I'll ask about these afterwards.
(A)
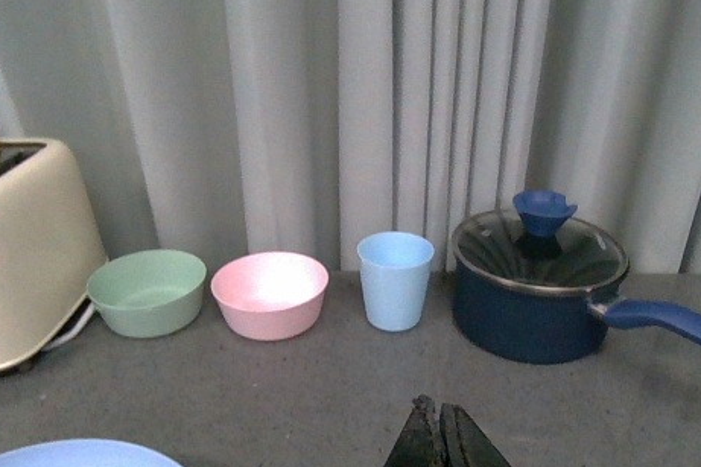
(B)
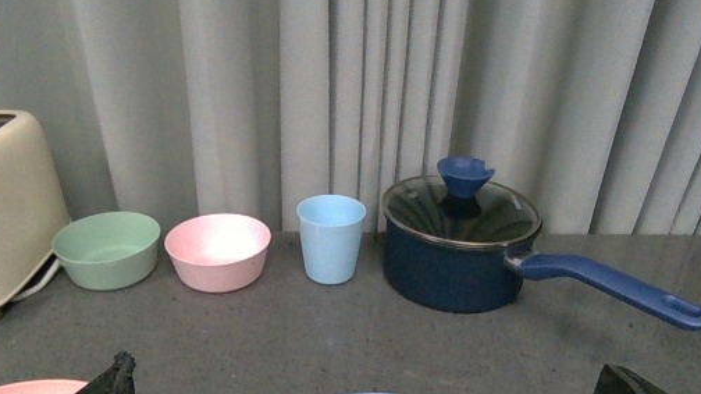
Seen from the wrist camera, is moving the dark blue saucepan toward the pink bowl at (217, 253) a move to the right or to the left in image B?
left
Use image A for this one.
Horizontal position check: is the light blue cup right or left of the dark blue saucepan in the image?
left
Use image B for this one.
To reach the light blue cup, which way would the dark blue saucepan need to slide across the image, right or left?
left
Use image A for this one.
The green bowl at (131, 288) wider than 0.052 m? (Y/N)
Y
